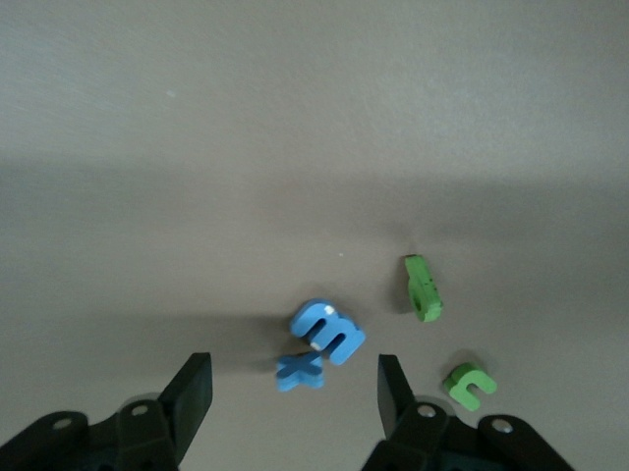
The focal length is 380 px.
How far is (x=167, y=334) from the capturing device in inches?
7.85

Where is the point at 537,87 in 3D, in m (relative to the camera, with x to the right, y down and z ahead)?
(0.111, -0.077, 0.191)

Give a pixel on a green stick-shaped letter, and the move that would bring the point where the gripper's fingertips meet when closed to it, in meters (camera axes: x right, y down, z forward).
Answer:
[422, 287], offset (0.062, -0.038, 0.026)

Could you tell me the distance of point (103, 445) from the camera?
0.337 feet

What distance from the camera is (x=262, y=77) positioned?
0.574 feet

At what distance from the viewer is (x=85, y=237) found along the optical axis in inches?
7.20

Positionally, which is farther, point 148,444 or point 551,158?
point 551,158

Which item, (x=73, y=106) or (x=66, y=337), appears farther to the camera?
(x=66, y=337)

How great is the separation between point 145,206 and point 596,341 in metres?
0.271

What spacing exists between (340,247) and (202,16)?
0.409 ft

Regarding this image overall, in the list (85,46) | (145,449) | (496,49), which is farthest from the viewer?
(496,49)

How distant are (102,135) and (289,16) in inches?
3.97

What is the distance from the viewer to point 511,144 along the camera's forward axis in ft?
0.645

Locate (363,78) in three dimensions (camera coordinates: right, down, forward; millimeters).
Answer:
(22, -77, 180)

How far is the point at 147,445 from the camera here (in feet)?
0.292

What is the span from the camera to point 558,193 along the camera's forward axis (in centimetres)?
20.6

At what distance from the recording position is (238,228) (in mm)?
190

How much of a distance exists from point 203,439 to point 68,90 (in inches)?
7.60
